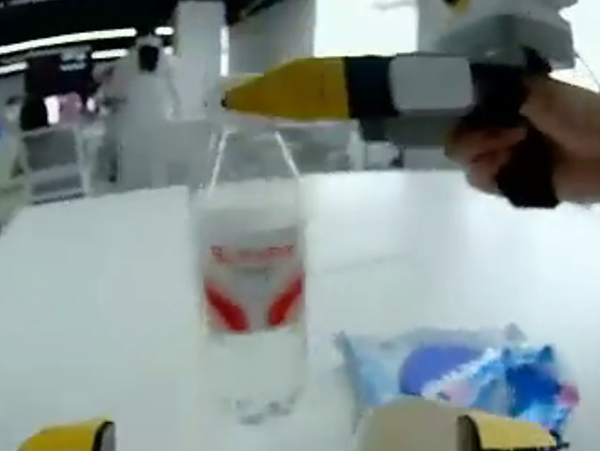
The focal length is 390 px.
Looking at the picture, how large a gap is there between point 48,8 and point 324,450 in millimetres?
5719

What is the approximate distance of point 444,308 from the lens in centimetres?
45.7

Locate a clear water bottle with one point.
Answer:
[251, 288]

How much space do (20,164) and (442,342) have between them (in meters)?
2.589

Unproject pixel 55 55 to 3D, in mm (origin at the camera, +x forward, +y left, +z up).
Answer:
(2462, 1940, 1438)

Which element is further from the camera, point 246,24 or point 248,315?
point 246,24

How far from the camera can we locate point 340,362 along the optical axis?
352 mm

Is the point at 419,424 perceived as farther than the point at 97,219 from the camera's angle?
No

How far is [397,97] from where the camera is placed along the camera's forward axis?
0.463 feet

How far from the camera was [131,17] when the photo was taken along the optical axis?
15.687 feet

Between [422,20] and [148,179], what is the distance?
2868 millimetres

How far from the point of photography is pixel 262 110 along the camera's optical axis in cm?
14.4

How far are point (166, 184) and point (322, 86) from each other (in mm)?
1275

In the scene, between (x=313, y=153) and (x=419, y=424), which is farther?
(x=313, y=153)

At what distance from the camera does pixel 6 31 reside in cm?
369.3

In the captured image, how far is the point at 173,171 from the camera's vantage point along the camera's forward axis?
1322 millimetres

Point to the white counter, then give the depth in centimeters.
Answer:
[91,357], 32.8 centimeters

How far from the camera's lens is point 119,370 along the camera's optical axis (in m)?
0.315

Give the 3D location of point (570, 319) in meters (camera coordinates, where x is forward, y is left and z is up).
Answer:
(0.429, -0.377, -0.119)
